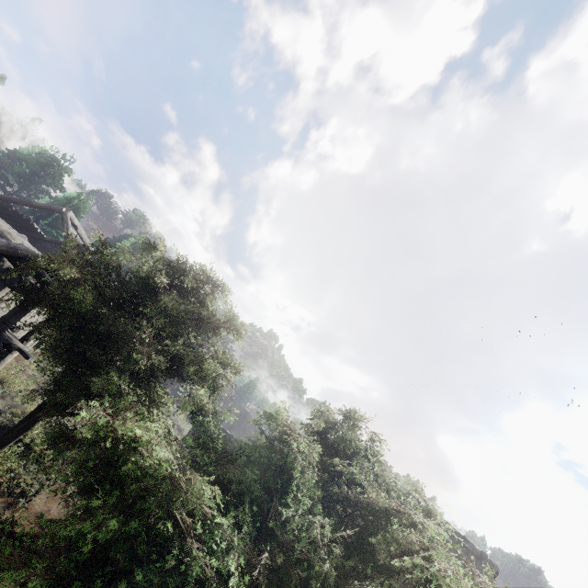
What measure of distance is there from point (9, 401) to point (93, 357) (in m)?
9.01

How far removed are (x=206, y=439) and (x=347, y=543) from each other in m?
5.14

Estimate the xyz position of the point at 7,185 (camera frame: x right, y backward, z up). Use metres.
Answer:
(-29.77, -30.58, 11.32)

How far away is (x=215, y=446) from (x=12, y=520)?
8922 millimetres

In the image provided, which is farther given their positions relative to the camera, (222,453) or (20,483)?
(20,483)

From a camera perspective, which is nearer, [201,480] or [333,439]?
[201,480]

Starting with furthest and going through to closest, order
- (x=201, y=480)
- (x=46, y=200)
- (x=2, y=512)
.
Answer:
(x=46, y=200) > (x=2, y=512) > (x=201, y=480)

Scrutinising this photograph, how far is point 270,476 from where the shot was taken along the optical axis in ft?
15.4

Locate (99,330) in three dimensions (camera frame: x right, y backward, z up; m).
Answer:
(-5.37, -8.12, -1.00)

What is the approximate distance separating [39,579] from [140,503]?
2.44 ft

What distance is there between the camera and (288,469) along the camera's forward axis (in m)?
5.06

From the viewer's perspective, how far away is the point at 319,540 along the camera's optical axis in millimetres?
4078

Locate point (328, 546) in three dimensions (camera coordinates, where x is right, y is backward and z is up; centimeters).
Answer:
(56, -478, -410)

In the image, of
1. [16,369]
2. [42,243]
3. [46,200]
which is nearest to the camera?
[16,369]

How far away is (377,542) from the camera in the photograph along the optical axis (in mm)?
4793

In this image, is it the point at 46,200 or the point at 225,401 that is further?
the point at 225,401

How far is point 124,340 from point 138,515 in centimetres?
612

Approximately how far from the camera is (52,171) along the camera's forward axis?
32.9 metres

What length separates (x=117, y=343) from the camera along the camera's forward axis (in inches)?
329

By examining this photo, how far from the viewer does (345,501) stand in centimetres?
647

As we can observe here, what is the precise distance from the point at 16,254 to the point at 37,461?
7.58m

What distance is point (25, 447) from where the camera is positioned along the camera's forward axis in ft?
36.3

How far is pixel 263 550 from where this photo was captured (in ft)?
13.9
